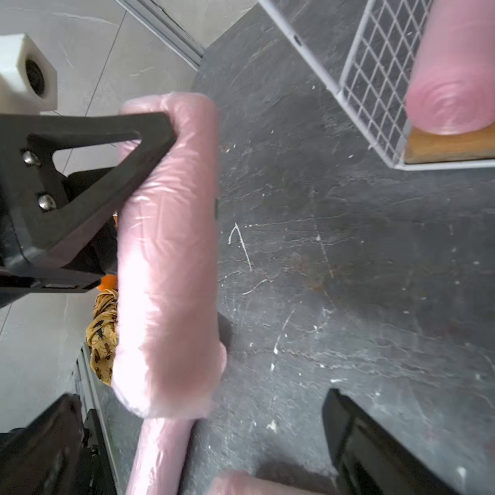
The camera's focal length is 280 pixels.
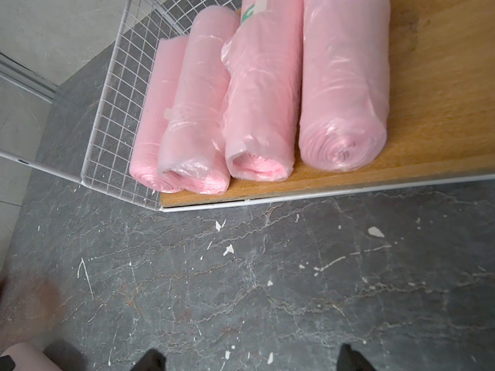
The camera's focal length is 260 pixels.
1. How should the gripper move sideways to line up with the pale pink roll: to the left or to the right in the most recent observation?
right
